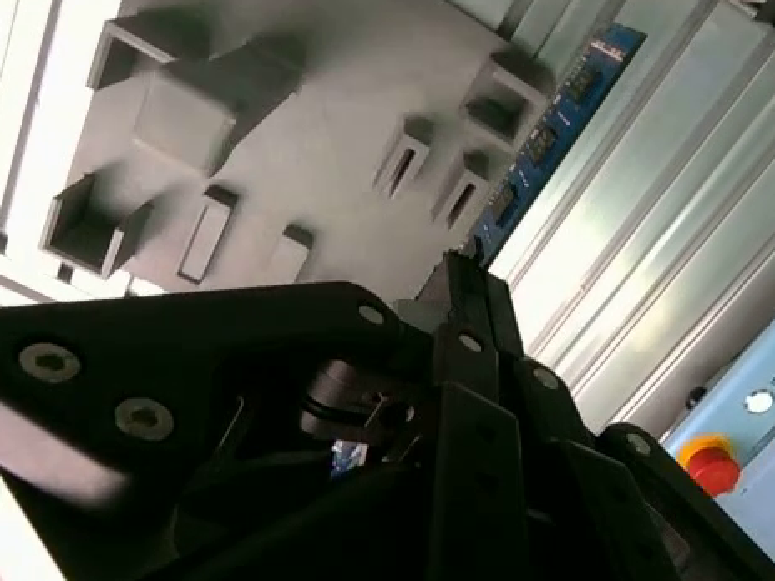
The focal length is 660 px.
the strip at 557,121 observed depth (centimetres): 16
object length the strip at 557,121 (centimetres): 6
